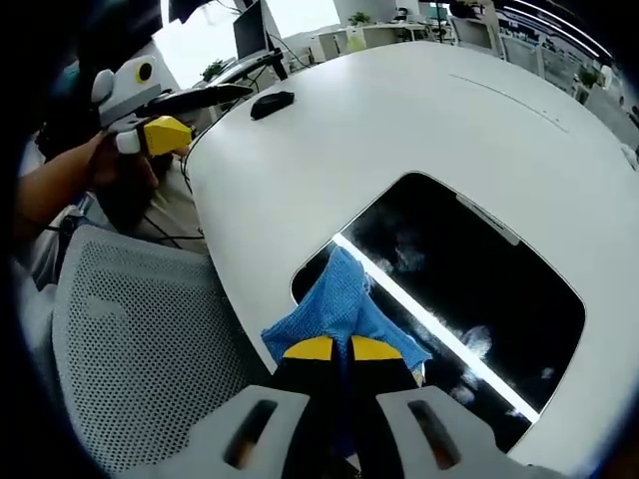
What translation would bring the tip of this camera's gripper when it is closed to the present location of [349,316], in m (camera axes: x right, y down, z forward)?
(-0.001, -0.017, -0.024)

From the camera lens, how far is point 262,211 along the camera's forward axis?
8.52 inches

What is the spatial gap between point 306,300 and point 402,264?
0.240ft

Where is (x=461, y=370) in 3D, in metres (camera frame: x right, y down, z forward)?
(0.084, 0.081, 0.096)

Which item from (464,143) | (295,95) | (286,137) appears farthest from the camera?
(295,95)

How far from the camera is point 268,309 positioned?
0.525 feet

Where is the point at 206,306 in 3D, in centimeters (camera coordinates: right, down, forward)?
(-12.3, 6.4, 17.6)

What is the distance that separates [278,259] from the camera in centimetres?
17.9

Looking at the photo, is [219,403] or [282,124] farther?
[282,124]

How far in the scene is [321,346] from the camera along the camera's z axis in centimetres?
9.0

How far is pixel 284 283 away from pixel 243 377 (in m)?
0.096

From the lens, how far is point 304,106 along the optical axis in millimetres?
340

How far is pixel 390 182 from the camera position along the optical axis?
188 millimetres

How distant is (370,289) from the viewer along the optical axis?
5.57 inches

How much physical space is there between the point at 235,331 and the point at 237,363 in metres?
0.035

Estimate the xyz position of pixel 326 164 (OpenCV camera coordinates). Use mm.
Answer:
(-4, -88, 225)

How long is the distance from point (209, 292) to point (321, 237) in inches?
5.24

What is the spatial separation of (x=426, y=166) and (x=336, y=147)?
0.360 feet

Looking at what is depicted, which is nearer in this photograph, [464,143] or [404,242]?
[404,242]

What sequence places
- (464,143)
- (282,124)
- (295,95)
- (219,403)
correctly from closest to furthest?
(219,403) → (464,143) → (282,124) → (295,95)

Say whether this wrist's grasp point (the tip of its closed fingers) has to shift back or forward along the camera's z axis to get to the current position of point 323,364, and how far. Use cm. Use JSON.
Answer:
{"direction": "back", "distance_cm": 5.1}

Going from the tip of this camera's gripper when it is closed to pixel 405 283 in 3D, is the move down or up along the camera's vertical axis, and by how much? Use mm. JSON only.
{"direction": "up", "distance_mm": 27}

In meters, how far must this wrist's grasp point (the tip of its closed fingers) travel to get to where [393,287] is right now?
0.042

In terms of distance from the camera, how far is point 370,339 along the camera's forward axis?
0.314 ft

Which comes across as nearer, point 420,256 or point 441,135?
point 420,256

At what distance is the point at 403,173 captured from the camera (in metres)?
0.189

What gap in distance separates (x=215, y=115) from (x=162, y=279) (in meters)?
2.159
